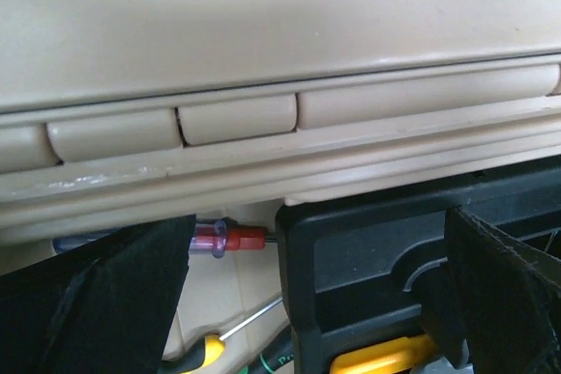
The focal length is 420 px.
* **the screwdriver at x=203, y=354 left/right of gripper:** left
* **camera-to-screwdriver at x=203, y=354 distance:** 23.9 centimetres
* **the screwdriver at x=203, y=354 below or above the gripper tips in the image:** below
